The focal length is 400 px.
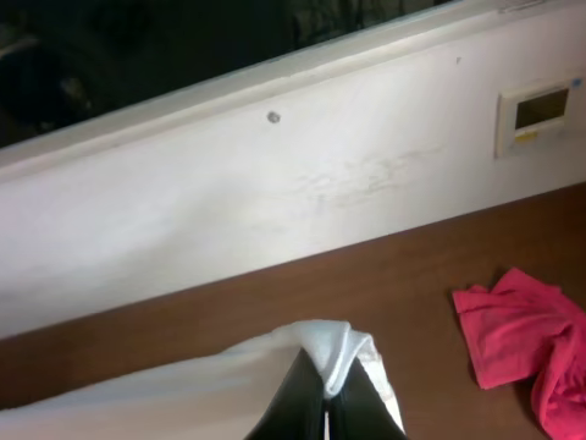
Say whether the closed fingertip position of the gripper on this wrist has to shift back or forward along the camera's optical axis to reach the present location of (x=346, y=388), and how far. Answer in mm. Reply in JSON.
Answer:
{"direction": "back", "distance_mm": 26}

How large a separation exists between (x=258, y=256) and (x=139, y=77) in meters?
0.393

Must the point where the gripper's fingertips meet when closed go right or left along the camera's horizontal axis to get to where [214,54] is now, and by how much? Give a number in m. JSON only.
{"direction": "left", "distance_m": 0.122}

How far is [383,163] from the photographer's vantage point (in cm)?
67.2

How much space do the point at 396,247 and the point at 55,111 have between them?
2.060ft

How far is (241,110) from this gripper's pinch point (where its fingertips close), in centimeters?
53.2

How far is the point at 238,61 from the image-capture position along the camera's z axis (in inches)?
23.47

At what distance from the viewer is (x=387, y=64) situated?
0.542 metres

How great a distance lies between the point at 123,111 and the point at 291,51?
27.1 cm

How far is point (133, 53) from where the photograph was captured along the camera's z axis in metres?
0.585

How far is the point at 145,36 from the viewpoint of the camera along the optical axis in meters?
0.570

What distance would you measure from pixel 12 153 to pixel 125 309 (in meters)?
0.396

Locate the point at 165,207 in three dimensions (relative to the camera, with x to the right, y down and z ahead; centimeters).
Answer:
(-22.0, -2.3, 71.0)

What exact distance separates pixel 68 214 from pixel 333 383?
741 mm

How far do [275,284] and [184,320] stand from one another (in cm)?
19.7

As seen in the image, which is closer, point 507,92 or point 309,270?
point 507,92

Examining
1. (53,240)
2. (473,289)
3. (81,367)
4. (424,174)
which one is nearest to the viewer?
(473,289)

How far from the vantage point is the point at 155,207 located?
70.8 centimetres

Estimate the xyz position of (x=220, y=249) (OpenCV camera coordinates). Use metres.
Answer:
(-0.142, 0.059, 0.801)

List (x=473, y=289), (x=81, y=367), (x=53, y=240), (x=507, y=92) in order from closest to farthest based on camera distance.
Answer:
(x=507, y=92) < (x=473, y=289) < (x=53, y=240) < (x=81, y=367)

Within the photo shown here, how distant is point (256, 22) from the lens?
56.1 centimetres

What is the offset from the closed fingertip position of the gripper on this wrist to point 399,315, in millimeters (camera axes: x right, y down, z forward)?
(180, 133, 586)

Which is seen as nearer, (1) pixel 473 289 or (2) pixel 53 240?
(1) pixel 473 289

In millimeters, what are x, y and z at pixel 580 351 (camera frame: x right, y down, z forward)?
(407, 186, 524)

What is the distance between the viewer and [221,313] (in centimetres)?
80.8

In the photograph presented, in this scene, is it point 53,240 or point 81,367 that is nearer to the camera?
point 53,240

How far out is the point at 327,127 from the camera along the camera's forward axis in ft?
2.014
